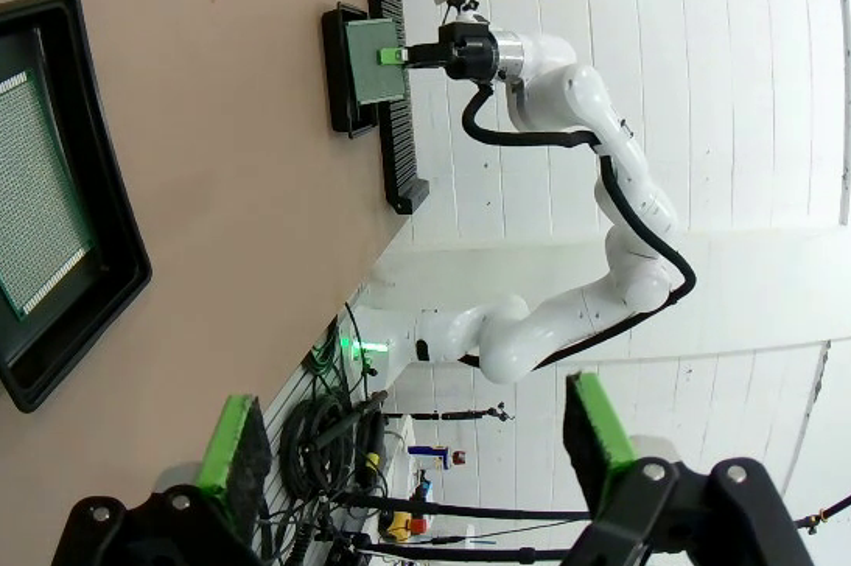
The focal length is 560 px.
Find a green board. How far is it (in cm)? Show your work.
Location: (378, 81)
Endpoints: (370, 21), (383, 99)
Size in the image = √((383 − 370)² + (99 − 21)²) = 79 px
True size ≈ 11.9 cm
Distance = focal length × true size / size in the image = 560 × 11.9 / 79 = 84.4 cm
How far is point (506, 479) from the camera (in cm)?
252.8
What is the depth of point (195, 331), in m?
0.429
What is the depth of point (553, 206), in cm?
219.9
